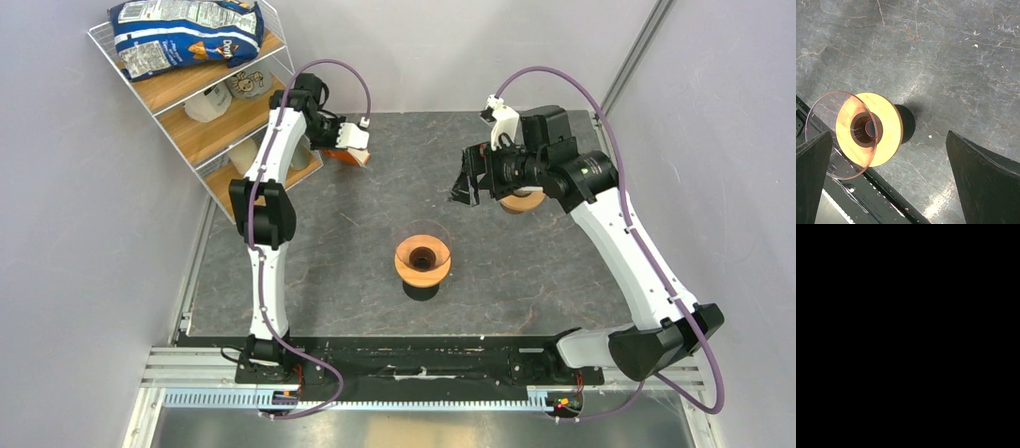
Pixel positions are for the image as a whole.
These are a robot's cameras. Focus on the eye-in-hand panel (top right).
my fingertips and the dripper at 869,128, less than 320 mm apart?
yes
